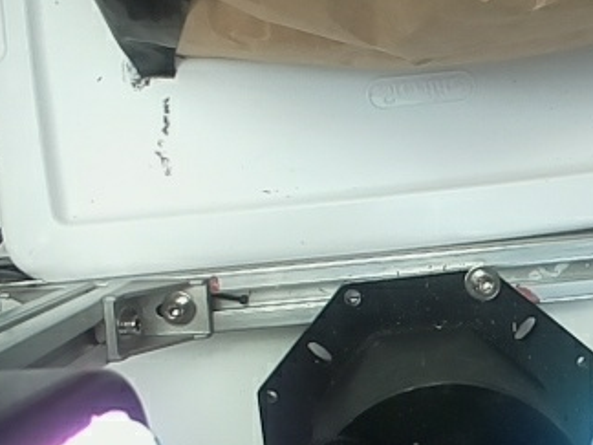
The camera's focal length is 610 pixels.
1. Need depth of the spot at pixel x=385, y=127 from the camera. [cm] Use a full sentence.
From the viewpoint of this photo, the spot at pixel x=385, y=127 is 27 cm away.
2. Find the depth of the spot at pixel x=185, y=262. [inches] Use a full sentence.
The estimated depth of the spot at pixel x=185, y=262 from the camera is 11 in.
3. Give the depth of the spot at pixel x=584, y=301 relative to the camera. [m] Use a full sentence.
The distance from the camera to the spot at pixel x=584, y=301 is 0.26 m.
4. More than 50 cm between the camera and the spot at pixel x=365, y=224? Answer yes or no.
No.
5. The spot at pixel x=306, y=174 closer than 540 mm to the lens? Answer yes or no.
Yes.
